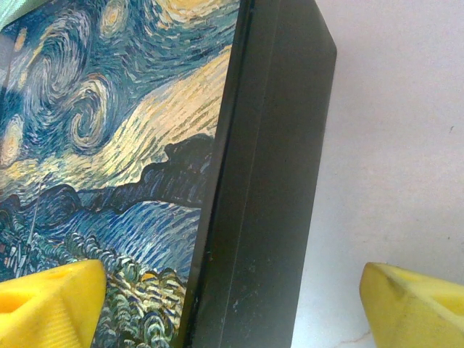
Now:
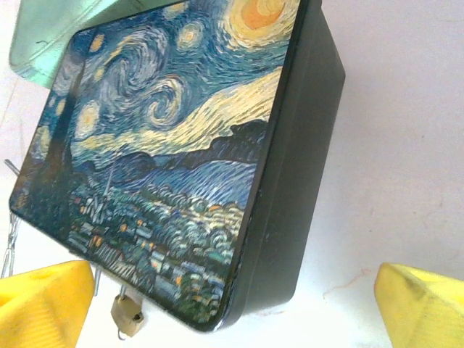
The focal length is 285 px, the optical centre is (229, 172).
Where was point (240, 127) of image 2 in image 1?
[177, 148]
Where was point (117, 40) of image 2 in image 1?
[39, 33]
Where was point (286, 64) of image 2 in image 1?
[238, 41]
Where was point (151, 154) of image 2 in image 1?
[76, 188]
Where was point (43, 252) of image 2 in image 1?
hidden
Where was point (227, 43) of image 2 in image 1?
[157, 19]
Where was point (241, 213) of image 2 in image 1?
[183, 290]
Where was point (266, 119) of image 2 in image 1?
[212, 134]
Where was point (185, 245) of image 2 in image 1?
[114, 332]
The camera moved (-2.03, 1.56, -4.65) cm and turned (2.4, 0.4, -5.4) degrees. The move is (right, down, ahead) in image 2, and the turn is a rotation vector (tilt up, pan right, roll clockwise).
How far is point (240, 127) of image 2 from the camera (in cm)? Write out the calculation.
Same point in image 1: (177, 148)
Lens distortion: small
Corrected for the turn = (177, 148) rotated by (-2.4, -0.4, 5.4) degrees = (177, 155)
Disparity in x = 177 - 240 = -63 px
Pixels from centre = 177 - 229 = -52 px
Depth = (focal length * move right - pixels from centre * move ahead) / disparity = (285 * (-2.03) - (-52) * (-4.65)) / (-63) = (-578.55 - 241.8) / (-63) = -820.35 / (-63) = 13.0 cm
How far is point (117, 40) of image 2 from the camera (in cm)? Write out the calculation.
Same point in image 1: (39, 33)
Lens distortion: small
Corrected for the turn = (39, 33) rotated by (-2.4, -0.4, 5.4) degrees = (53, 30)
Disparity in x = 53 - 117 = -64 px
Pixels from centre = 53 - 229 = -176 px
Depth = (focal length * move right - pixels from centre * move ahead) / disparity = (285 * (-2.03) - (-176) * (-4.65)) / (-64) = (-578.55 - 818.4) / (-64) = -1396.95 / (-64) = 21.8 cm
